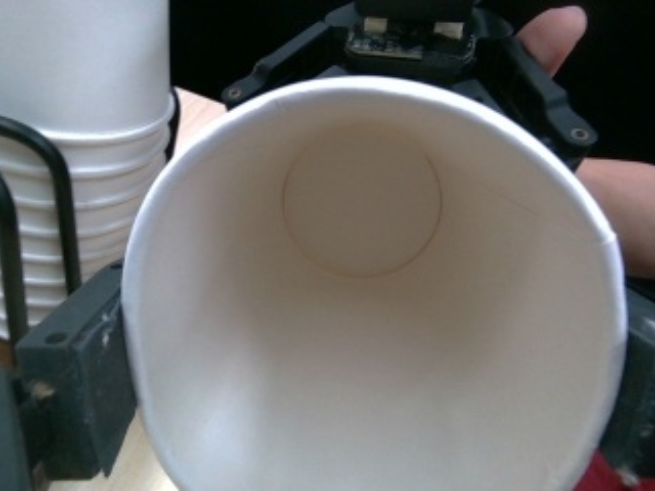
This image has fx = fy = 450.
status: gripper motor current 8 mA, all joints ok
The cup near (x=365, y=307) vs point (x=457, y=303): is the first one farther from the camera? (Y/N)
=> Y
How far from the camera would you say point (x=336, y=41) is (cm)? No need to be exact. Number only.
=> 19
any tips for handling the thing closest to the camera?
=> grip it gently around the sides so the thin wall doesn't get crushed.
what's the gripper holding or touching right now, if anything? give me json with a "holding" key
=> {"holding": "white paper cup"}
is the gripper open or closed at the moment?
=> it's open wide, with the jaws spread apart on either side of what's between them.
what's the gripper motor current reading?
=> 8 mA
